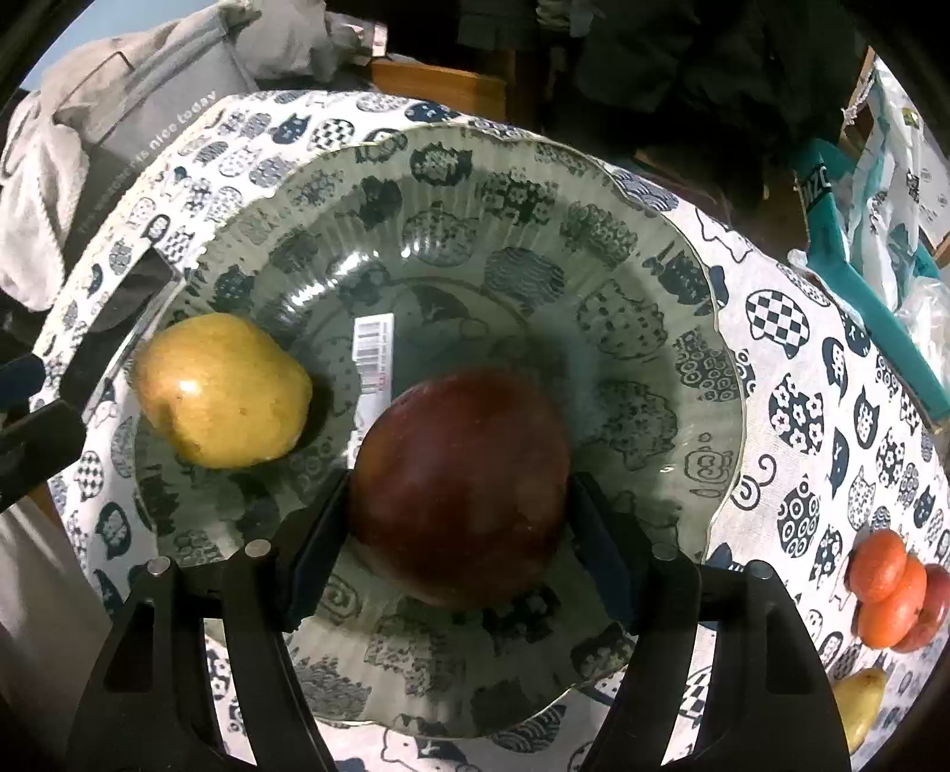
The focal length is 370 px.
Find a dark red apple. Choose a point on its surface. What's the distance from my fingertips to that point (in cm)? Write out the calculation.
Where the fingertips would meet: pixel (462, 485), depth: about 12.9 cm
Dark red apple: pixel (460, 475), depth: about 8.7 cm
Ahead = object depth - fingertip depth = 8.7 - 12.9 = -4.2 cm
Right of the fingertips: about -0.1 cm
Down from the fingertips: about -1.4 cm
Distance = sqrt(ahead^2 + right^2 + down^2) = sqrt((-4.2)^2 + (-0.1)^2 + (-1.4)^2) = 4.4 cm
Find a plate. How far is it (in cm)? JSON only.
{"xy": [506, 253], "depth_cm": 17.4}
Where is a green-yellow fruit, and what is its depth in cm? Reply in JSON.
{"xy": [219, 389], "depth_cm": 11.4}
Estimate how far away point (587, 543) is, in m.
0.091
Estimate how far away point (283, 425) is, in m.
0.133
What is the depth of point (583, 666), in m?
0.104
